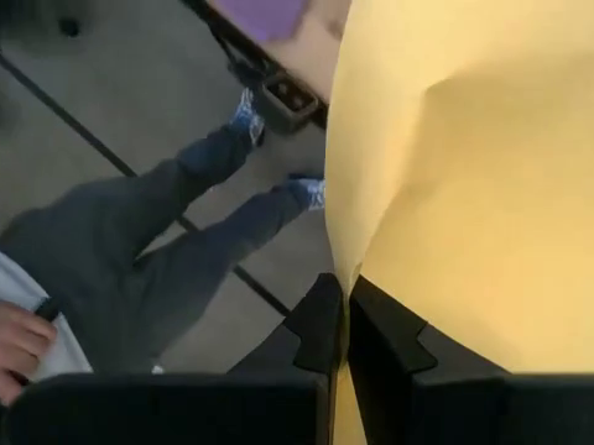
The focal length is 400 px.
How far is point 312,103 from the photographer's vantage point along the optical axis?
36.5 centimetres

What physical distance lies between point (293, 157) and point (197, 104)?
40.1 centimetres

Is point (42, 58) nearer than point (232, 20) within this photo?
No

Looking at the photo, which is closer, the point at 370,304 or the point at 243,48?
the point at 370,304

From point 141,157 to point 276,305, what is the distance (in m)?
0.903

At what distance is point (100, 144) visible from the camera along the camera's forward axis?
1876mm

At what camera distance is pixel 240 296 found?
196.0 centimetres

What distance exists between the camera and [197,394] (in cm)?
3.3

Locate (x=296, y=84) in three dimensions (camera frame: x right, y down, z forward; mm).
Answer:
(-1, -126, 368)

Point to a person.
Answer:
[95,272]

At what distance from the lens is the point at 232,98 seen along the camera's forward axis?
1.370 meters

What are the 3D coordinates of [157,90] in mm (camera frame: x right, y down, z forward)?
(-527, -499, 1526)

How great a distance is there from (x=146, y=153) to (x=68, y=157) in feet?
2.009

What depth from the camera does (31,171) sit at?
7.668ft

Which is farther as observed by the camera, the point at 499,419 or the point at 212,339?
the point at 212,339

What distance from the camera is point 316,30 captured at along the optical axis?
34.8 cm

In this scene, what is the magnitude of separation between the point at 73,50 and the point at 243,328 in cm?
147.5

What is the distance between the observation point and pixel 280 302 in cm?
186.5
